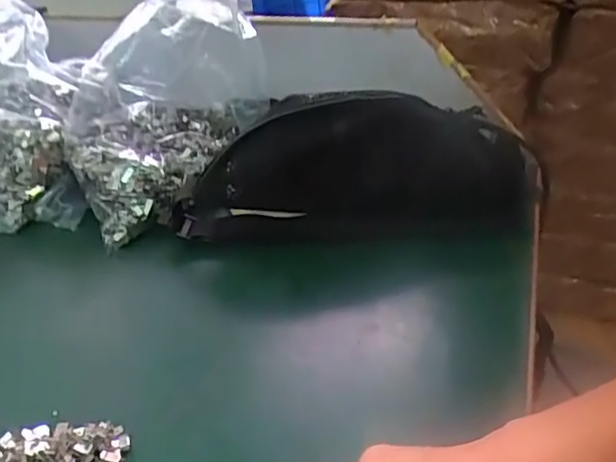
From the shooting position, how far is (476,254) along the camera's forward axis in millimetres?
512

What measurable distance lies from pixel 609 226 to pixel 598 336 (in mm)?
279

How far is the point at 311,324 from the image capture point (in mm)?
507

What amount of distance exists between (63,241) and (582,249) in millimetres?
1164

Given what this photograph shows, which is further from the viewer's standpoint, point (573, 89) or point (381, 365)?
point (573, 89)

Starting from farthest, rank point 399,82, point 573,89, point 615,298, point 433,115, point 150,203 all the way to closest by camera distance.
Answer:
point 615,298, point 573,89, point 399,82, point 150,203, point 433,115

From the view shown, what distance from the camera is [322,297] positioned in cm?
49.8

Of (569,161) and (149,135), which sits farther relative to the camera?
(569,161)

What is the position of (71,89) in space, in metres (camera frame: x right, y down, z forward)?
(-0.231, -0.139, 0.578)

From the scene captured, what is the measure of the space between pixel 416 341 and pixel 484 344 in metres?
0.06

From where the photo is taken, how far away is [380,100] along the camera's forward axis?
18.04 inches

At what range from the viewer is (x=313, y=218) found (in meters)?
0.48

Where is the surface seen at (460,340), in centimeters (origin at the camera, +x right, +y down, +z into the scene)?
(13.3, 9.6, 51.7)

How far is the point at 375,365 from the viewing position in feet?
1.71

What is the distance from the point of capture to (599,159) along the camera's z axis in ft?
4.01

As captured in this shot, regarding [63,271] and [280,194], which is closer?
[280,194]

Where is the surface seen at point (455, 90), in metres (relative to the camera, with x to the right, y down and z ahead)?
(0.183, -0.174, 0.734)

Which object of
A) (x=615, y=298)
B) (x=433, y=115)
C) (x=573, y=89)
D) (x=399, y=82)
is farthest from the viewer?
(x=615, y=298)

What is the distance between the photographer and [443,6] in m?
1.13

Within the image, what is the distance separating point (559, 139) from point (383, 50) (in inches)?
29.45

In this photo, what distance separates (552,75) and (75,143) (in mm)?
949

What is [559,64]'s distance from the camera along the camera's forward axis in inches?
44.99

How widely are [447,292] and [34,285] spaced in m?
0.37
